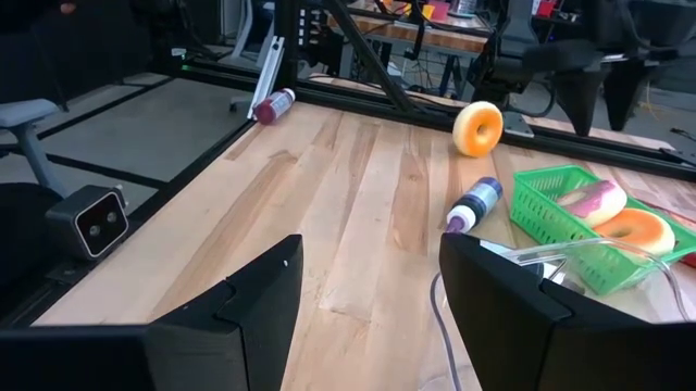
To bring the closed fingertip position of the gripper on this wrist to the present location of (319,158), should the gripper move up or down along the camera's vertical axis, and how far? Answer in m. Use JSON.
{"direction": "up", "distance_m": 0.065}

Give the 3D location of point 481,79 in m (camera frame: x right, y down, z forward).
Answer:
(0.215, -0.179, 0.561)

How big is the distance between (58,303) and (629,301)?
49.6 centimetres

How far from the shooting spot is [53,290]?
270 mm

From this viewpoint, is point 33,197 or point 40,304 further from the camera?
point 33,197

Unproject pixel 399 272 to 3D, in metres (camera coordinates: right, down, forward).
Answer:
(0.051, 0.076, 0.335)

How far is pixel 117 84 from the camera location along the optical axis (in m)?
2.752

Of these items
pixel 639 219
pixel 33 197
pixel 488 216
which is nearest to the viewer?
pixel 639 219

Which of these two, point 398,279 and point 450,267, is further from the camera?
point 398,279

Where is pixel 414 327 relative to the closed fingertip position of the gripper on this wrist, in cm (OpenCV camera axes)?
(4.5, 9.1, 17.7)

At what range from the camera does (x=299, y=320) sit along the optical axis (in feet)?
0.914

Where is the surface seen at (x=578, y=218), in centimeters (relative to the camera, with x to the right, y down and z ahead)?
(22.3, 2.6, 33.8)

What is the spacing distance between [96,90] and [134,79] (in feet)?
1.065

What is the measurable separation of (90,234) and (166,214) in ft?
0.269

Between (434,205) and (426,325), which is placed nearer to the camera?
(426,325)

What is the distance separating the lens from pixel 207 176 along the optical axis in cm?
42.2

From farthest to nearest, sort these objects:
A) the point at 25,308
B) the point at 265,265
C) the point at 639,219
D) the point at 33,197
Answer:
the point at 33,197
the point at 639,219
the point at 25,308
the point at 265,265

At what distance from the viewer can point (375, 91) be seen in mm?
696

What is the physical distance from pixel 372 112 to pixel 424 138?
0.109m

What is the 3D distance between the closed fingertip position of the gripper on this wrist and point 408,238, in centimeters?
27.4

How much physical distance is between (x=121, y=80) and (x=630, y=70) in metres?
3.320

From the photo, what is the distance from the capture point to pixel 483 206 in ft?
1.287

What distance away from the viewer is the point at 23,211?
0.527 metres

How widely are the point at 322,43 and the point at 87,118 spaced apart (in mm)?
1651

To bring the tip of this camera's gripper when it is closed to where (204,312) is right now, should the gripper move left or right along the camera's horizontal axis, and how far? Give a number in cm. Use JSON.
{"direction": "left", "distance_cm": 3.5}

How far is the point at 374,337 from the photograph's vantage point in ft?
0.902

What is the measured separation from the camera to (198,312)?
0.203 feet
